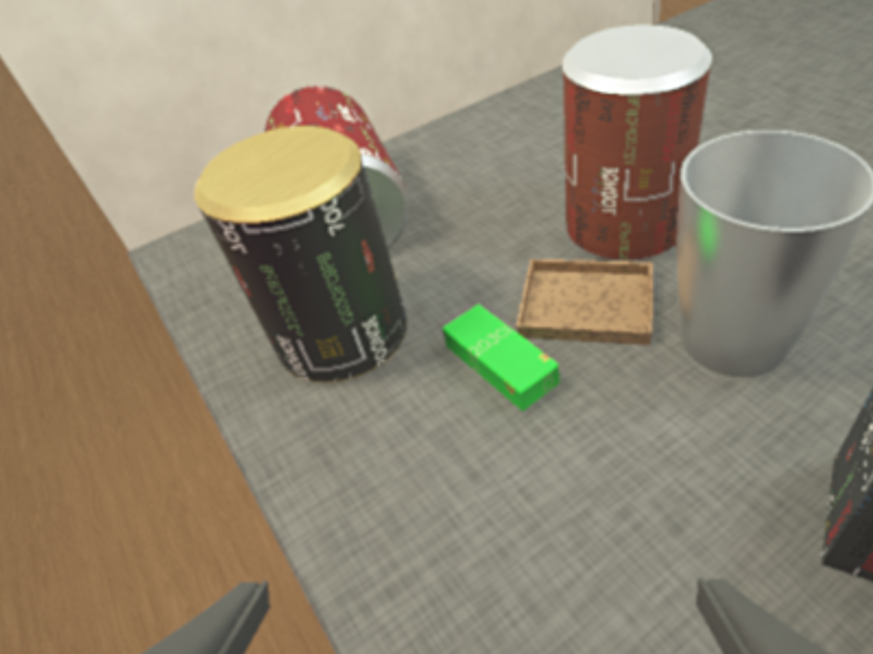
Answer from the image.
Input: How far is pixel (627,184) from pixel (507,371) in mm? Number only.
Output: 120
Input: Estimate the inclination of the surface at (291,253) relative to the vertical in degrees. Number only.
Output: 0
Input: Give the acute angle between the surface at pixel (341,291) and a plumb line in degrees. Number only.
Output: 0
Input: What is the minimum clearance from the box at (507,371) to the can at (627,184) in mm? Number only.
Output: 81
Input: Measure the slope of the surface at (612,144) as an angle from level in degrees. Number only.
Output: 90
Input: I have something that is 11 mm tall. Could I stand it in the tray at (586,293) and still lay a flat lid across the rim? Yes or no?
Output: No.
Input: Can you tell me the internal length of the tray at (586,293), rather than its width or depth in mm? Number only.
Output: 67
